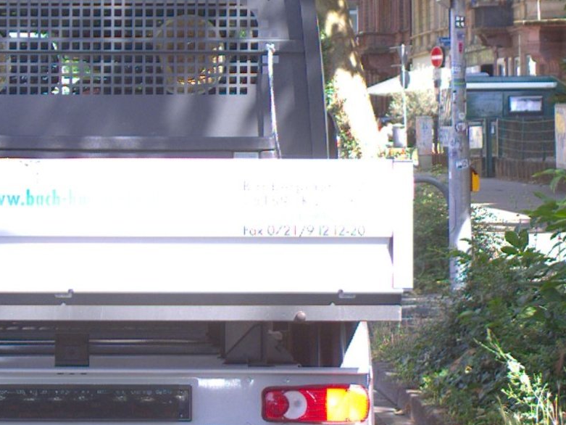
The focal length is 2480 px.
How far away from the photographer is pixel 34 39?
9848 millimetres

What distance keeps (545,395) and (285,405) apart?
2326 mm

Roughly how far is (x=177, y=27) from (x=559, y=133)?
44.8 meters

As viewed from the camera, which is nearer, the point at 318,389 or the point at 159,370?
the point at 318,389

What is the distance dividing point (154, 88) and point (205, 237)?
2.46 metres

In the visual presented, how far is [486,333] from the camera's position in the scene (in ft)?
42.8

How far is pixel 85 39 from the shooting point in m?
9.88

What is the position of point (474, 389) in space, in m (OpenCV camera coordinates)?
(0.96, 0.89, 12.60)

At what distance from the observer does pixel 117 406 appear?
26.0ft

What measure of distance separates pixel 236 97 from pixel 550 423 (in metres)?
2.43

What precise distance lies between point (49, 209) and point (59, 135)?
2.42 meters

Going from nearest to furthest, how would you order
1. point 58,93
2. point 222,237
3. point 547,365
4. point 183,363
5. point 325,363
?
point 222,237
point 325,363
point 183,363
point 58,93
point 547,365

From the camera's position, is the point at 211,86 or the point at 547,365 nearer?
the point at 211,86

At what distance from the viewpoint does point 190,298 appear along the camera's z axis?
7.50 meters

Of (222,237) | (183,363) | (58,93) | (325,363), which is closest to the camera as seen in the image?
(222,237)

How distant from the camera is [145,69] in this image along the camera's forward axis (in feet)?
32.6

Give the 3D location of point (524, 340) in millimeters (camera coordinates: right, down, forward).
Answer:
(1192, 627, 12400)

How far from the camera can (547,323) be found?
11.9 meters

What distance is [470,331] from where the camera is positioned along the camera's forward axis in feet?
43.6

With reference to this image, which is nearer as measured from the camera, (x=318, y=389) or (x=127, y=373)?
(x=318, y=389)

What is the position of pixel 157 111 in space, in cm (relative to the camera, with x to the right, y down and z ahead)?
(-50, -40, 992)

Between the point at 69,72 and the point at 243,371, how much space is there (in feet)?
6.07

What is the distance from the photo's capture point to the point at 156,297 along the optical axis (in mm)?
7485
